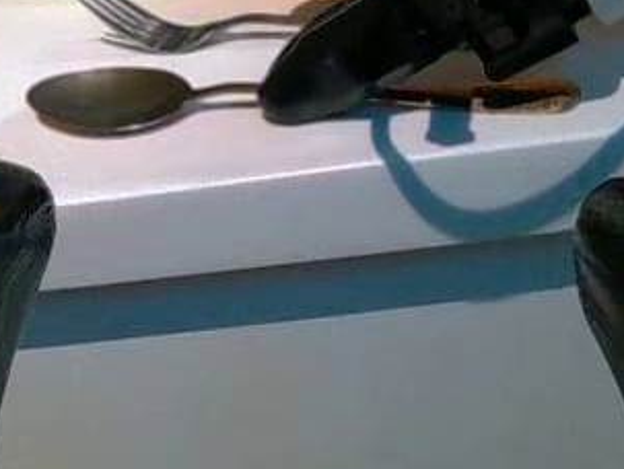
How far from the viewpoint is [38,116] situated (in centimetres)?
31.7

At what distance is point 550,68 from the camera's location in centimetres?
28.3

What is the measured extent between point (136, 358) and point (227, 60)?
122 millimetres

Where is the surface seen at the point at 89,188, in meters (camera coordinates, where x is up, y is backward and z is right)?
(0.015, -0.268, -0.073)

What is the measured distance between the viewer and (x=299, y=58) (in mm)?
263

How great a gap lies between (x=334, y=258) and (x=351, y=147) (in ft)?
0.119

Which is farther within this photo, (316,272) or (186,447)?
(186,447)

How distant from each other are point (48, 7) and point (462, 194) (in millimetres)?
261

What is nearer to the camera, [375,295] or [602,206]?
[602,206]

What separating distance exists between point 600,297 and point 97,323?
238 millimetres

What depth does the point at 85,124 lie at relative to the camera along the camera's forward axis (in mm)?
298

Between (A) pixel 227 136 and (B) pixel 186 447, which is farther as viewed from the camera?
(B) pixel 186 447

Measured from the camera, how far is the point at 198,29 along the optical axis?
35.5 centimetres

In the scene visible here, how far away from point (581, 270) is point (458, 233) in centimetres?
16.1

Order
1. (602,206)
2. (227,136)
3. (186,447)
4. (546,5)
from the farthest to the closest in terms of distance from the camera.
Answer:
(186,447) > (227,136) > (546,5) > (602,206)

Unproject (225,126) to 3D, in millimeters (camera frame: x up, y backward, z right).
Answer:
(38, -288, -30)

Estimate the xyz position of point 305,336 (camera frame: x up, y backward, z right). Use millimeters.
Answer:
(-37, -313, -3)

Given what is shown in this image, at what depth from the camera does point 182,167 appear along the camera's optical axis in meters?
0.271

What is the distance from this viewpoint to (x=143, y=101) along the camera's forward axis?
306 millimetres

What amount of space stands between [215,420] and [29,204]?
26.6cm

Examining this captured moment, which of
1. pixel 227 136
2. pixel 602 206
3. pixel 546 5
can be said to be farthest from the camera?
pixel 227 136

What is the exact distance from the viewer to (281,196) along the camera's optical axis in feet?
0.853

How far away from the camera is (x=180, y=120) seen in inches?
11.74
